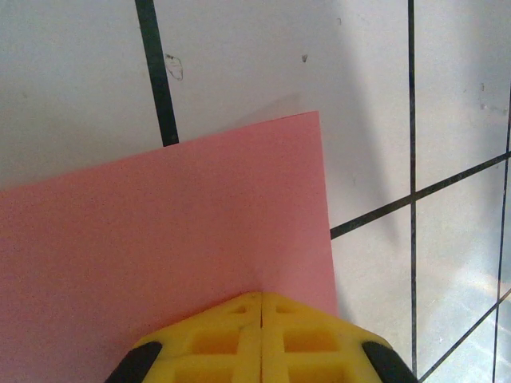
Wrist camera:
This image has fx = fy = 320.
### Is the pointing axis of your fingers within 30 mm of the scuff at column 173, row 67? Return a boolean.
false

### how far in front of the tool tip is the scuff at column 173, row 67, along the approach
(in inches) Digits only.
0.3

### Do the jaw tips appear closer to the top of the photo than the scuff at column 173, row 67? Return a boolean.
false

